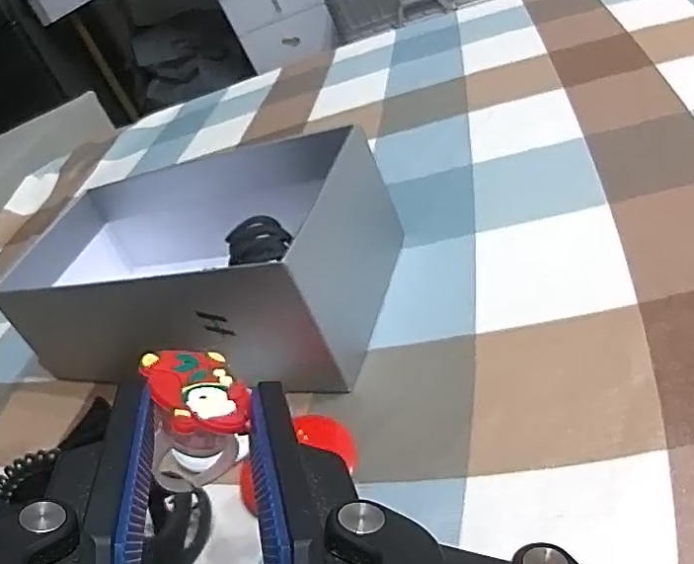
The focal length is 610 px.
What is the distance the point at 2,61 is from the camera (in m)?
1.823

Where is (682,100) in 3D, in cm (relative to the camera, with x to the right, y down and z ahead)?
(18.9, -9.1, 28.6)

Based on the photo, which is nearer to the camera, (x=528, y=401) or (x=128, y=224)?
(x=528, y=401)

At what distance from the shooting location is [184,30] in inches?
76.98

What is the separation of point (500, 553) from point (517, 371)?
0.223 feet

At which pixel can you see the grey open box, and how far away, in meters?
(215, 316), 0.222 meters

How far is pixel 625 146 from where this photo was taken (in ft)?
0.915

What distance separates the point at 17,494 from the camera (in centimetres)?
21.2

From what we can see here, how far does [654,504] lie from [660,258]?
103 millimetres

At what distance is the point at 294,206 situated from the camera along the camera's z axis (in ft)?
0.980

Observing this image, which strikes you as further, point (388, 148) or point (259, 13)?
point (259, 13)

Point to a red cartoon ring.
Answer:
(197, 402)

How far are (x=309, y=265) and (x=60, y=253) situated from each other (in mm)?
183

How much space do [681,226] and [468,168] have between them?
0.127 m

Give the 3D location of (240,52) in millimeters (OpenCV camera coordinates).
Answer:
(-337, -768, 1920)

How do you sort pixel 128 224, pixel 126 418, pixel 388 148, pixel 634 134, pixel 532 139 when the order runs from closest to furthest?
pixel 126 418, pixel 634 134, pixel 532 139, pixel 128 224, pixel 388 148

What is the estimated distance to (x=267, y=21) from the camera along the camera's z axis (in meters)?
1.696

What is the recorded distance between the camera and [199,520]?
0.192 m

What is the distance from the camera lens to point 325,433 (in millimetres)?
208
